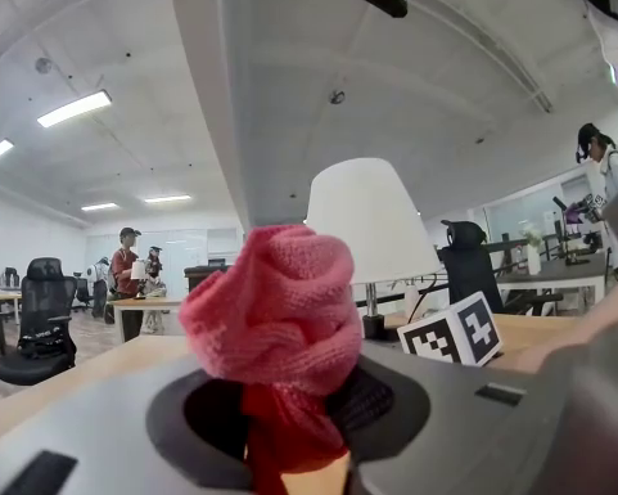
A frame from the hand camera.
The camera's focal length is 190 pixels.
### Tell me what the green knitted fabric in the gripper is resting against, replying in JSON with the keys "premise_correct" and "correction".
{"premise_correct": false, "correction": "The knitted fabric in the gripper is pink, not green."}

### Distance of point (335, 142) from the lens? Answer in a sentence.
Point (335, 142) lies at roughly 11.6 ft from the camera.

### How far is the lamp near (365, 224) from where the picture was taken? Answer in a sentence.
Relative to the camera, the lamp near (365, 224) sits at a depth of 0.8 ft.

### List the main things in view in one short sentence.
In view are a pink knitted cloth in a gripper, a white-shaded lamp, a cube with black-and-white markers, tables, black office chairs, ceiling lights and several people.

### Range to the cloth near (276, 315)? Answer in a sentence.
The cloth near (276, 315) lies at roughly 0.2 ft from the camera.

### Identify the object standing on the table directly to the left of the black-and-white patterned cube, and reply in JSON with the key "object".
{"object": "table lamp"}

